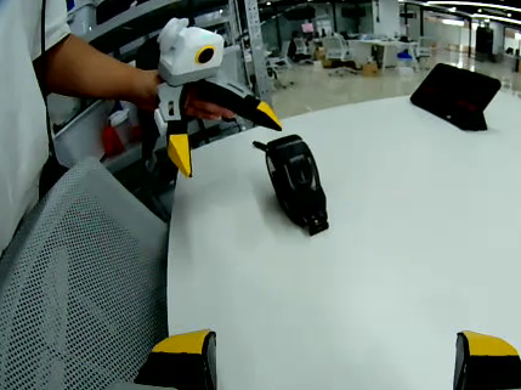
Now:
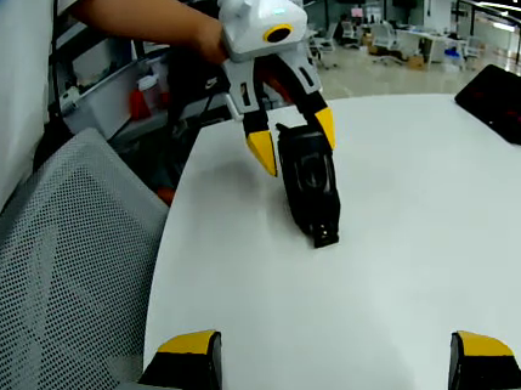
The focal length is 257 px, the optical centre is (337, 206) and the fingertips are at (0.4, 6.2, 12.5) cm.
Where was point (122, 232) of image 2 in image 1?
[129, 252]
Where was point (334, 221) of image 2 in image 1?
[323, 211]
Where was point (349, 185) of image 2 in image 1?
[328, 184]
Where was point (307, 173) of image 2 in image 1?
[297, 171]
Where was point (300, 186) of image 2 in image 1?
[291, 184]
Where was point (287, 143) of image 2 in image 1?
[274, 151]
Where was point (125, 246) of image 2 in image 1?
[134, 265]
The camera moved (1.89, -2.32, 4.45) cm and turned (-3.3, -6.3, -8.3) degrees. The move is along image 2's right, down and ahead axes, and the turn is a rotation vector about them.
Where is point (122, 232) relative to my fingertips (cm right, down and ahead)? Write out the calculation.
In image 1: (129, 252)
Lens distortion: too large to triangulate
Depth by eye ≈ 21.7 cm
Right of the camera ≈ -24.6 cm
Down from the camera ≈ 3.0 cm
From the fingertips = (right, down, depth) - fingertips = (-24.6, 3.0, 21.7) - (0.4, 6.2, 12.5) = (-25.0, -3.2, 9.2) cm
Is that point where the fingertips would close? no
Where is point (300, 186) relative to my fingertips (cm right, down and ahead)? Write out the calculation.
In image 1: (291, 184)
Lens distortion: small
Corrected for the turn = (291, 184) rotated by (3.3, 6.3, 8.3) degrees = (324, 165)
Disparity in x = 324 - 300 = 24 px
Pixels from centre = 324 - 337 = -13 px
Depth = (focal length · move right - pixels from centre · move ahead) / disparity = (257 · 1.89 - (-13) · 4.45) / 24 = (485.73 - (-57.85)) / 24 = 543.58 / 24 = 22.6 cm
Right of the camera = (x - centre x) · depth / focal length = (300 - 337) · 22.6 / 257 = -3.3 cm
Down from the camera = (y - centre y) · depth / focal length = (186 - 206) · 22.6 / 257 = -1.8 cm
From the fingertips = (right, down, depth) - fingertips = (-3.3, -1.8, 22.6) - (0.4, 6.2, 12.5) = (-3.7, -8.0, 10.1) cm
Is that point where the fingertips would close? no
